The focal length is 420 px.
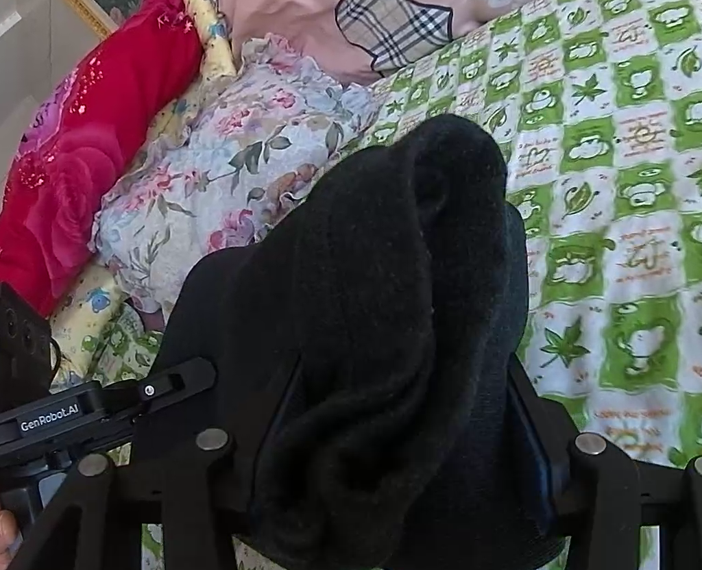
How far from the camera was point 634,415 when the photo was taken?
137 millimetres

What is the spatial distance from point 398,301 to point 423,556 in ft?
0.224

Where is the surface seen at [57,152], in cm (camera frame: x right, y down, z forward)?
(-42.7, -17.4, 47.2)

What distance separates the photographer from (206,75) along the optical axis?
0.596 metres

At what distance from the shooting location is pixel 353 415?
9.0cm

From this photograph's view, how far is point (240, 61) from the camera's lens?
0.586 m

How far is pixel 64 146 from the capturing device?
0.467m

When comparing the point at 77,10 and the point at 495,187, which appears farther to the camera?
the point at 77,10

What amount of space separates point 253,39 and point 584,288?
59.9 centimetres

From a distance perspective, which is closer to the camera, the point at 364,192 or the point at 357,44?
the point at 364,192

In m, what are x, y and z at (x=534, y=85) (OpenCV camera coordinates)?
(0.143, -0.157, 0.284)

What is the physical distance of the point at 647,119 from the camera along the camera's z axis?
0.204 meters

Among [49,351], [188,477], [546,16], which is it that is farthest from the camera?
[546,16]

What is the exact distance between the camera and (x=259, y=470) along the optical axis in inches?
3.08

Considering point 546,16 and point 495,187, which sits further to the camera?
point 546,16

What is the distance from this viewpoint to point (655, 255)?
166 mm

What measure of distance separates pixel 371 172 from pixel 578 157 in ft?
0.679

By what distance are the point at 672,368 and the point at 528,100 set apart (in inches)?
9.23

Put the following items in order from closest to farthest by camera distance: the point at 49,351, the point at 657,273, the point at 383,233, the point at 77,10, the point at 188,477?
the point at 188,477
the point at 383,233
the point at 657,273
the point at 49,351
the point at 77,10

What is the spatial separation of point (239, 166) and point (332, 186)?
0.459 meters

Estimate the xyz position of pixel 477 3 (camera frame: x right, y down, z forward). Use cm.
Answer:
(12.6, -29.6, 35.6)

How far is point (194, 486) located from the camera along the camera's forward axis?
6.9 cm

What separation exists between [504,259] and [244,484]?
7.8 centimetres
